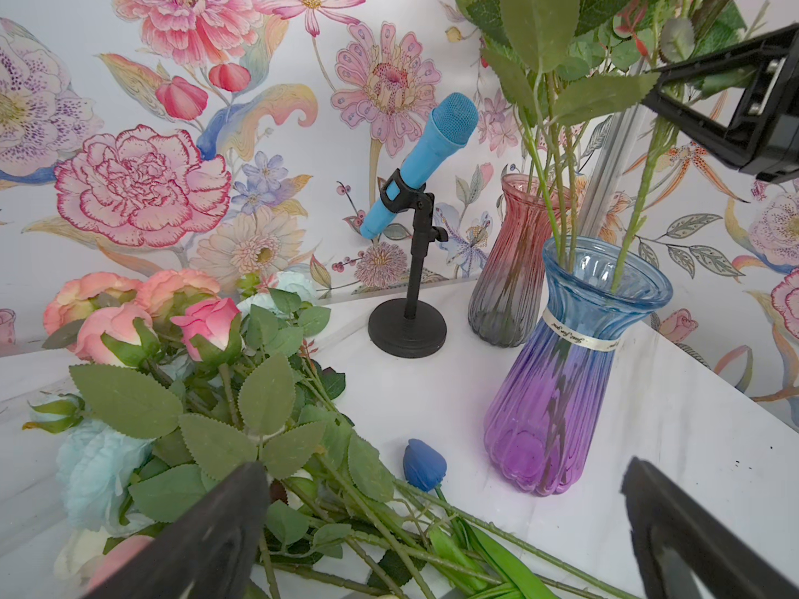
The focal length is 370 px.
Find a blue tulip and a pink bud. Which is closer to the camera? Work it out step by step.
Blue tulip: at (424, 463), depth ≈ 32.9 cm
Pink bud: at (227, 75), depth ≈ 39.7 cm
Depths: 32.9 < 39.7
Answer: blue tulip
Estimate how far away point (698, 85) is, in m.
0.227
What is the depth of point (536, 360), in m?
0.324
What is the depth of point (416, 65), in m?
0.490
